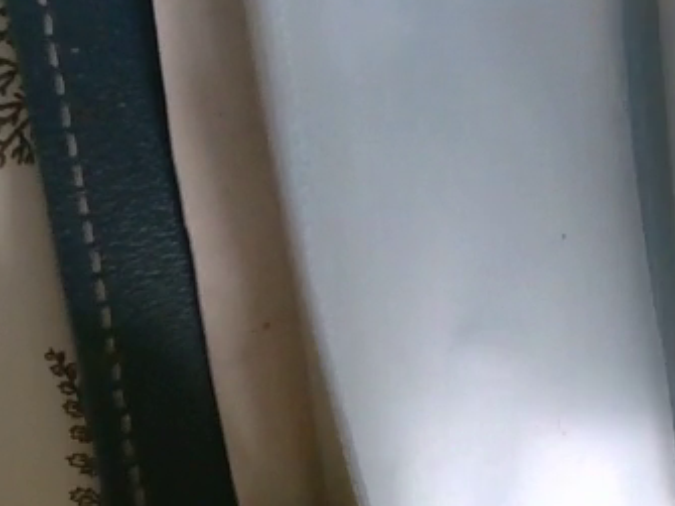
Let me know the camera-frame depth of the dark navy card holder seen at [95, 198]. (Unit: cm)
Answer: roughly 8.1 centimeters
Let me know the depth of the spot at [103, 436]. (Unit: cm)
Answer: roughly 8.4 centimeters
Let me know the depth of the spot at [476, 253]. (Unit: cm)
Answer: roughly 9.5 centimeters
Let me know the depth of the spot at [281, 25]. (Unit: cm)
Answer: roughly 8.1 centimeters
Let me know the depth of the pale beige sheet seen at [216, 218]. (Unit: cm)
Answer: roughly 8.4 centimeters
